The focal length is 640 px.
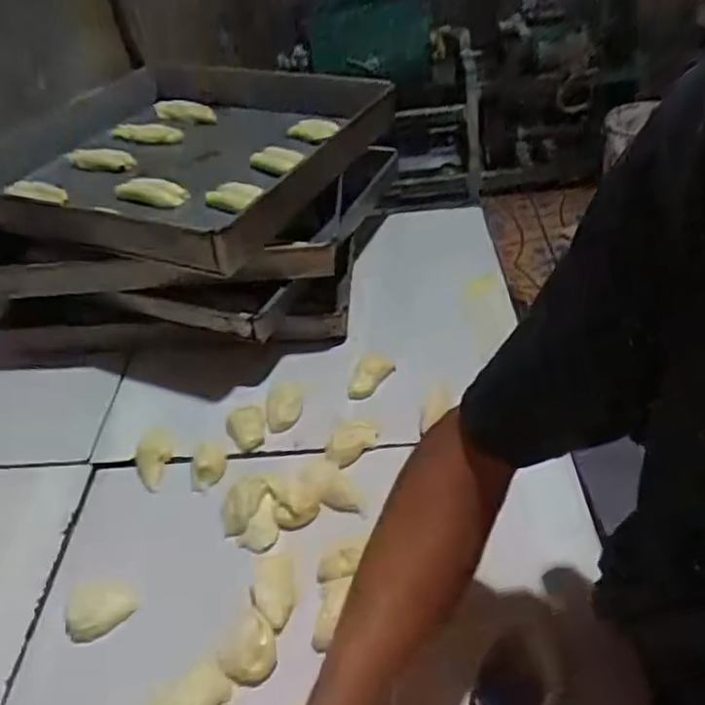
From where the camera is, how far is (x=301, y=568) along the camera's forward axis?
57.9 centimetres

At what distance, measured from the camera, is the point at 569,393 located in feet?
1.299

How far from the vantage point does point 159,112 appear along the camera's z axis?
3.529 ft

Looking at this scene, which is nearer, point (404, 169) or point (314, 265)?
point (314, 265)

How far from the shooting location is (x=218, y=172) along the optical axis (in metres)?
1.091

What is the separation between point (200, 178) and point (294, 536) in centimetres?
68.2

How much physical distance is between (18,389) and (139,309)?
9.40 inches

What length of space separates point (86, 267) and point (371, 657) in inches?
22.16

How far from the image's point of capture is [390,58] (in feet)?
3.170

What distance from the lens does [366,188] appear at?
92.5 centimetres

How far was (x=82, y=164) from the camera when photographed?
0.956m

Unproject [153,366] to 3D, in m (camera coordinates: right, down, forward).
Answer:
(-0.259, 0.018, 0.836)

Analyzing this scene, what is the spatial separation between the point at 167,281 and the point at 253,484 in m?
0.259

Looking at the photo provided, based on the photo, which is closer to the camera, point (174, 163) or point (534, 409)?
point (534, 409)

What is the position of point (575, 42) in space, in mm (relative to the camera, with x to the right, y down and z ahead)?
(241, -335, 693)

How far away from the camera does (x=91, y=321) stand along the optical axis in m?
0.807

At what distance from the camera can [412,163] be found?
3.176 feet

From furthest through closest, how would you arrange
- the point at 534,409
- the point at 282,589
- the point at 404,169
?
the point at 404,169 > the point at 282,589 > the point at 534,409

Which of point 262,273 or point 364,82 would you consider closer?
point 262,273

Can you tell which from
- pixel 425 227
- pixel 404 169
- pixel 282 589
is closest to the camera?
pixel 282 589

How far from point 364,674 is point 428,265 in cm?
85.6

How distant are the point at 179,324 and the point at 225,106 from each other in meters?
0.434

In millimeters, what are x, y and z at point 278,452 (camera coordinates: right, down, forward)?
(-80, 108, 692)
